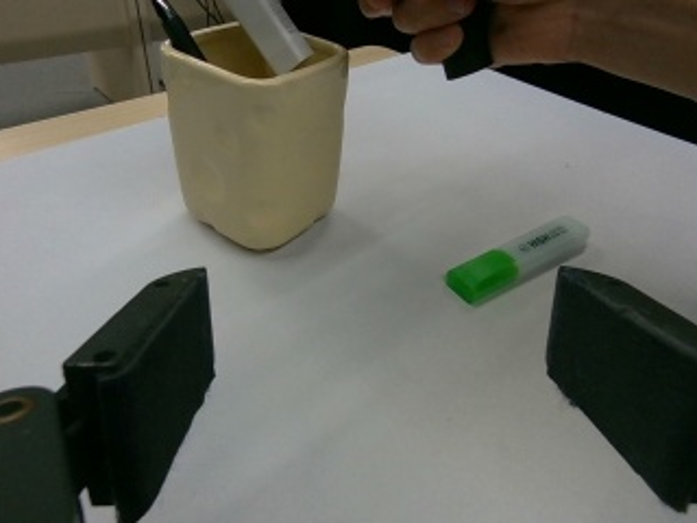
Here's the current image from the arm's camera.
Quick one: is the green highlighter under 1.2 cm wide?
no

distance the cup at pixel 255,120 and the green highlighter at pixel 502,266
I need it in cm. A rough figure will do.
about 17 cm

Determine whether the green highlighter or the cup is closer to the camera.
the cup

